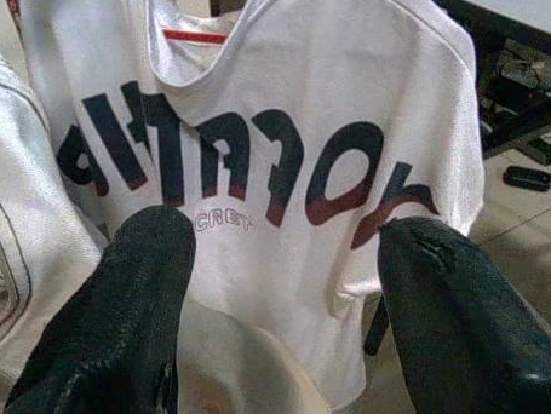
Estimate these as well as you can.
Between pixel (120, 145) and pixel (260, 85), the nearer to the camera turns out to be pixel (260, 85).
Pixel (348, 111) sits 36.9 cm from the camera.
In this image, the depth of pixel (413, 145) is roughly 36.8 cm.
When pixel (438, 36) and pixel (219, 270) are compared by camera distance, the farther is pixel (219, 270).
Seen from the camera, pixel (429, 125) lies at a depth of 35.6 cm.
